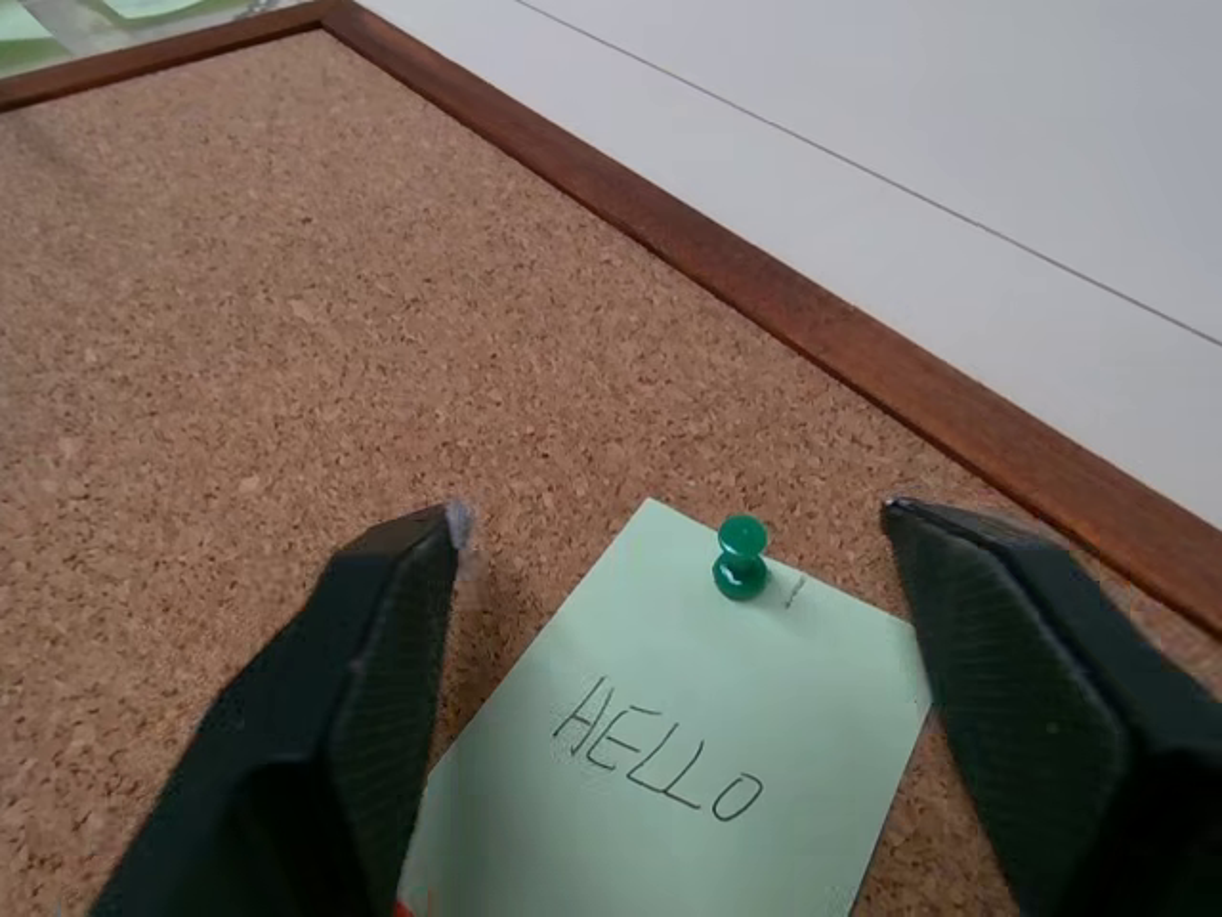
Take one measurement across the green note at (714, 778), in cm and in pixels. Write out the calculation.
Real size: about 5.2 cm
Endpoints: (494, 692), (878, 843)
Size in the image = sqrt((878 - 494)^2 + (843 - 692)^2) = 413 px
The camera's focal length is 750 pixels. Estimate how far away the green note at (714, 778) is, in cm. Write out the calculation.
Depth = focal length * real size / size in the image = 750 * 5.2 / 413 = 9.4 cm
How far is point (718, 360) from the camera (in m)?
0.15
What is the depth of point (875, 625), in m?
0.11
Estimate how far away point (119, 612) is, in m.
0.11
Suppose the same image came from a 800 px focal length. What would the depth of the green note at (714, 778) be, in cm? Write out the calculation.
Depth = focal length * real size / size in the image = 800 * 5.2 / 413 = 10.1 cm
